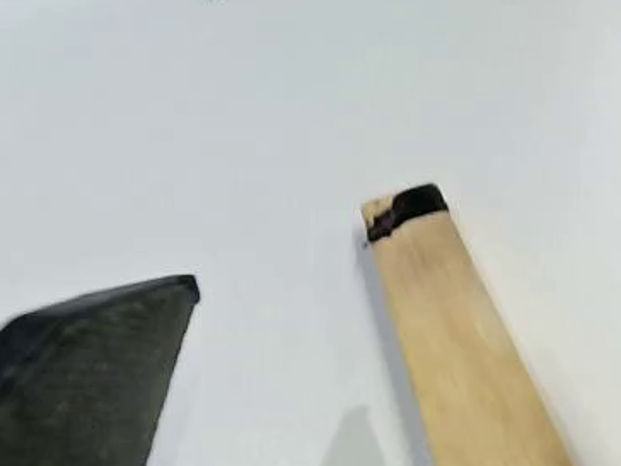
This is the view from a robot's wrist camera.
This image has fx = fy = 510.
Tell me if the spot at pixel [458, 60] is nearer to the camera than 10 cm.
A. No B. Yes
A
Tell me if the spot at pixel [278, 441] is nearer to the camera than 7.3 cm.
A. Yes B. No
B
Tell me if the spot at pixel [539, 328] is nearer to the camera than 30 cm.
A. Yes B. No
A
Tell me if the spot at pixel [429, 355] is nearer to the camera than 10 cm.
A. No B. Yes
A
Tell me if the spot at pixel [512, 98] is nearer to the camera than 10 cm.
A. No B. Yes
A
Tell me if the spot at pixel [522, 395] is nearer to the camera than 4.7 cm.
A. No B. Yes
A
